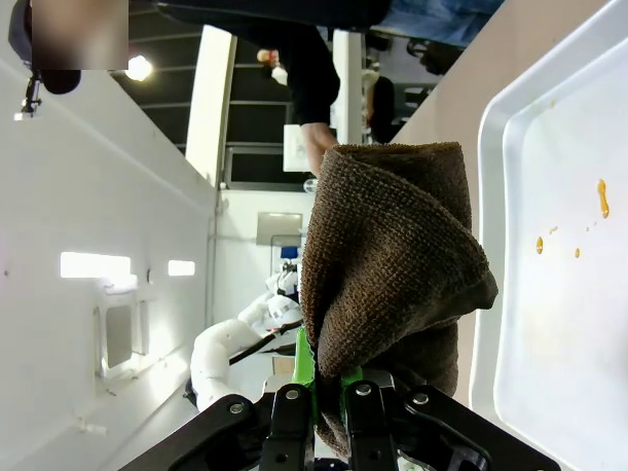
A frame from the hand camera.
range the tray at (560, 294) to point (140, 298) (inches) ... 138.1
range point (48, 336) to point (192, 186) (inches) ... 124.8
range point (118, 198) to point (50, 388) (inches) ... 63.9
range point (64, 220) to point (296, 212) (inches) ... 150.7
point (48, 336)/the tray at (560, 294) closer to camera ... tray at (560, 294)
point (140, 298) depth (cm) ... 321.6
